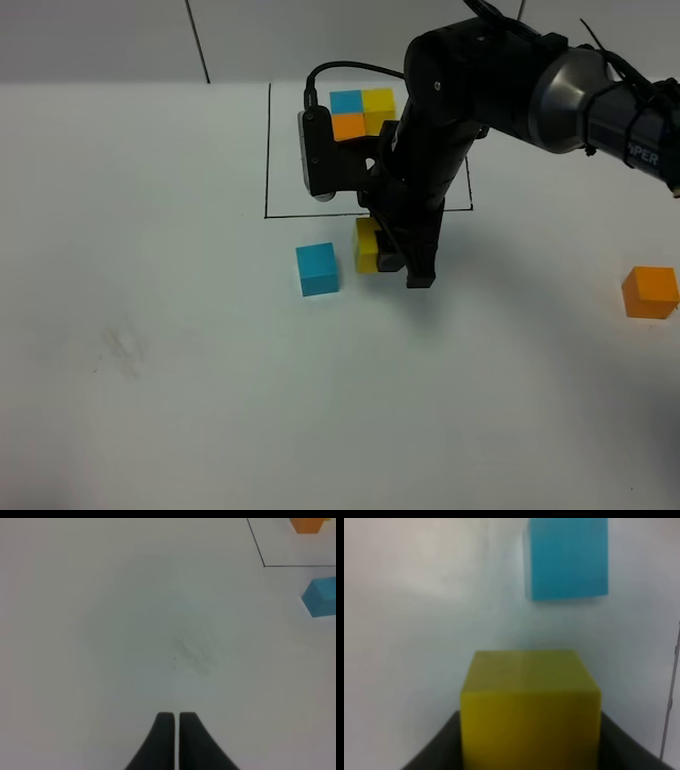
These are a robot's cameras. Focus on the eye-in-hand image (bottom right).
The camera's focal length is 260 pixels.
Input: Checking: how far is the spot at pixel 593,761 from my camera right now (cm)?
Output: Roughly 10.0cm from the viewpoint.
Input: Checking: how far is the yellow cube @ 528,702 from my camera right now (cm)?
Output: Roughly 10.1cm from the viewpoint.
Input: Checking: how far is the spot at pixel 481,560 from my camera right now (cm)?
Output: Roughly 18.1cm from the viewpoint.
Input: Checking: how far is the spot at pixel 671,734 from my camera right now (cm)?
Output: Roughly 20.6cm from the viewpoint.
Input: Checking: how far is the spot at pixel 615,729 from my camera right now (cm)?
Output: Roughly 9.4cm from the viewpoint.
